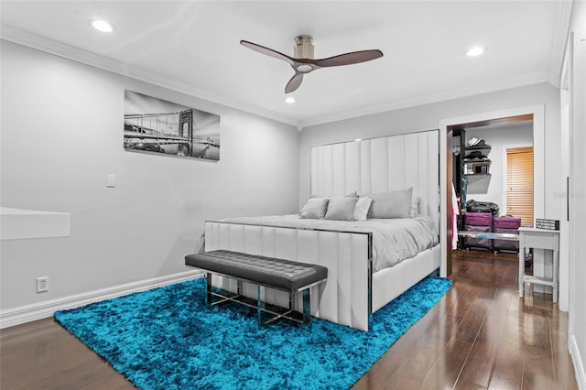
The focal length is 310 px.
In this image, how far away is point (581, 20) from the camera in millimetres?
1772

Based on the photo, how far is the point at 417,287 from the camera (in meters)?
3.56

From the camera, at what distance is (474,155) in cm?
656

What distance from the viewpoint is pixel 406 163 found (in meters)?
4.37

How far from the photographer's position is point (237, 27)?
8.50 ft

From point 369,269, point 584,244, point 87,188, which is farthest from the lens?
point 87,188

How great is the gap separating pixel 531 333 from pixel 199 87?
416cm

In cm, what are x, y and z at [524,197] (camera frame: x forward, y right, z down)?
(671, 495, 5)

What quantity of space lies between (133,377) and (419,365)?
1.68 meters

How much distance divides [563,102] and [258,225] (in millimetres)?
3252

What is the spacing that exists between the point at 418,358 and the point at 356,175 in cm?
316

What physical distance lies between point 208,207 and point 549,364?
3.62m

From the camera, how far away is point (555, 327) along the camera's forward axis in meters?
2.50

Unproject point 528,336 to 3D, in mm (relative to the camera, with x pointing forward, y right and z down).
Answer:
(2330, 1753, 1052)

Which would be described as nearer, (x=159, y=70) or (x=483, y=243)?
(x=159, y=70)

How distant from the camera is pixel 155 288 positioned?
3.51 meters

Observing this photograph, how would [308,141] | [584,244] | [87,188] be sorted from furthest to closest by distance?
[308,141] → [87,188] → [584,244]

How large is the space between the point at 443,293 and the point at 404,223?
0.85 meters

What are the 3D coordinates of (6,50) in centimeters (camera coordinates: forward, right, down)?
(261, -239, -120)

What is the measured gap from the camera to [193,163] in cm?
399

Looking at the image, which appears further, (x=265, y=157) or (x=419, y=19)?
(x=265, y=157)

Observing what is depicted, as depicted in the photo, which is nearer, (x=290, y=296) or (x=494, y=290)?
(x=290, y=296)

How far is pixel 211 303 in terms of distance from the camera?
2.95 m
